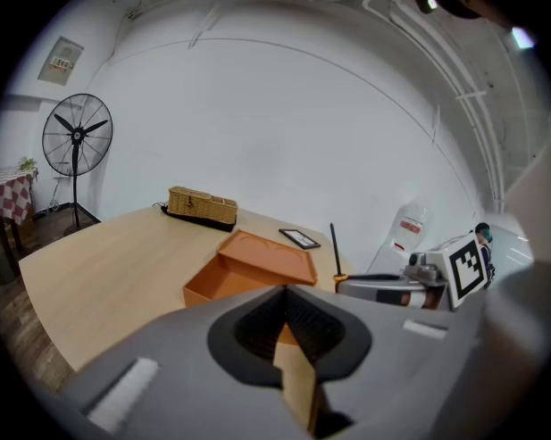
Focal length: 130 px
(1) Find the distance between the point at (354, 195) and the camera. (in m) Number only.
Solution: 0.951
(2) What's the camera's distance to the point at (205, 210)? (in m) Number only.
Solution: 0.548
(3) depth of the point at (189, 275)
(in m) Number only.
Solution: 0.266
(4) From the point at (377, 235), how far is the point at (189, 275)? (in m) Number only.
Solution: 1.380
(5) Can you tell how far the point at (377, 235) is from the camera? (in m) Number only.
Solution: 1.054
(6) Between the point at (342, 260) and the point at (351, 107), how far is it? (in m) Number only.
Solution: 1.111
(7) Tell me which of the point at (351, 107) and the point at (342, 260) is more distant from the lens.
Solution: point at (351, 107)
